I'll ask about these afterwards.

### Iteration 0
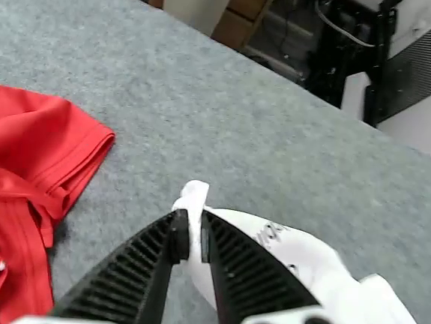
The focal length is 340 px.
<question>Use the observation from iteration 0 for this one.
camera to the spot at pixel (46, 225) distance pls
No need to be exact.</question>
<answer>30 centimeters</answer>

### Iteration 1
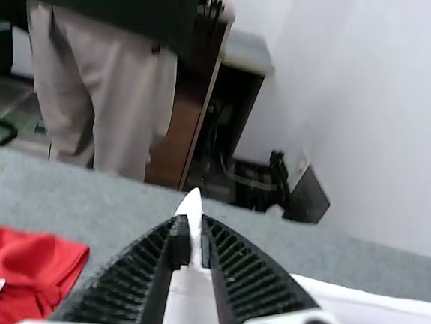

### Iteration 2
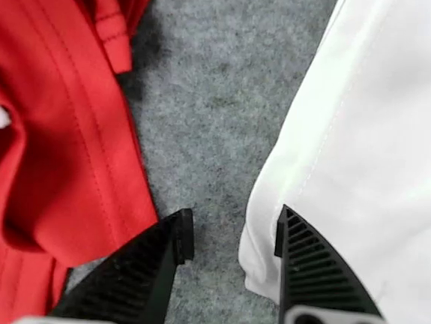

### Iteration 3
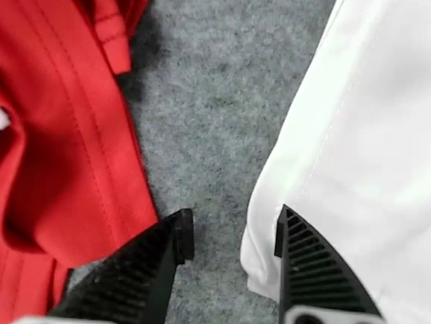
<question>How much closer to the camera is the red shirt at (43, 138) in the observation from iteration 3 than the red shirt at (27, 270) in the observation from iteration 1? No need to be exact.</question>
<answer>30 centimeters</answer>

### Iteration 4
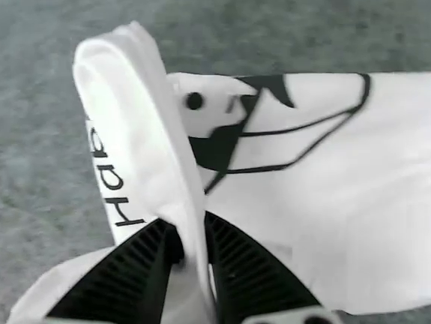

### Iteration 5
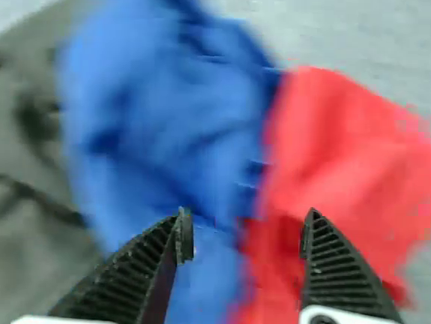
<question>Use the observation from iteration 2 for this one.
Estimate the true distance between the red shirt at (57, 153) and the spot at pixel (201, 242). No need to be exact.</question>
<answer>7 centimeters</answer>
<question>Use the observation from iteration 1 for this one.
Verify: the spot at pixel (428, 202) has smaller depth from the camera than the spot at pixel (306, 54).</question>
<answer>yep</answer>
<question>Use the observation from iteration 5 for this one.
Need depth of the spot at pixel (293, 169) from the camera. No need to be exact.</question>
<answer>21 centimeters</answer>
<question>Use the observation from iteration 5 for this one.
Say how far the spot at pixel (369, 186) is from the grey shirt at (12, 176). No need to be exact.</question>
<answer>23 centimeters</answer>
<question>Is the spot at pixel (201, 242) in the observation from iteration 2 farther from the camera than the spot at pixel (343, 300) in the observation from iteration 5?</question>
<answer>yep</answer>
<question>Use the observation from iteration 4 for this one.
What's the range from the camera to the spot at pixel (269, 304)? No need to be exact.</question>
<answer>9 centimeters</answer>
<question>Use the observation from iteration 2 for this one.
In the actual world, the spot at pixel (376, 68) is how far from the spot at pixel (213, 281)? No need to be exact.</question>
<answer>11 centimeters</answer>
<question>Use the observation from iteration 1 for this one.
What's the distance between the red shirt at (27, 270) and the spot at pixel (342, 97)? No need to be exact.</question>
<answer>99 centimeters</answer>
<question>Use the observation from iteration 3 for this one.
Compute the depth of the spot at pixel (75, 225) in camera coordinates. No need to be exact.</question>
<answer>13 centimeters</answer>
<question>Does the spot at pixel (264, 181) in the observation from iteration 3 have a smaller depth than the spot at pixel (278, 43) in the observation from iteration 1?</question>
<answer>yep</answer>
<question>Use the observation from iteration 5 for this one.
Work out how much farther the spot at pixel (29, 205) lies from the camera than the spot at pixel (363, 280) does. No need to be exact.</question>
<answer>14 centimeters</answer>
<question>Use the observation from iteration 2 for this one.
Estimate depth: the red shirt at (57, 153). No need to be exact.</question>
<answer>12 centimeters</answer>
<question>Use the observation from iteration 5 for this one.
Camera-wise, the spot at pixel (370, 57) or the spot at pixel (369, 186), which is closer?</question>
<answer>the spot at pixel (369, 186)</answer>
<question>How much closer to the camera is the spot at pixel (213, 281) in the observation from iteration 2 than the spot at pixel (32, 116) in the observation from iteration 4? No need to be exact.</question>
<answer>3 centimeters</answer>
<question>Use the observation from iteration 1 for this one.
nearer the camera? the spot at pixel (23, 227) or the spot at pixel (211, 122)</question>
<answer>the spot at pixel (23, 227)</answer>
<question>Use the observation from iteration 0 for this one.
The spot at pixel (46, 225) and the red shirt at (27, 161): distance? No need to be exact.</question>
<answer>6 centimeters</answer>
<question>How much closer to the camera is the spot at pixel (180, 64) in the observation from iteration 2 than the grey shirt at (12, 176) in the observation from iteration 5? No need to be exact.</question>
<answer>9 centimeters</answer>
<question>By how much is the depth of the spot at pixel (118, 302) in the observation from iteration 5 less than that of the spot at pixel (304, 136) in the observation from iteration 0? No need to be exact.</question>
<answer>35 centimeters</answer>
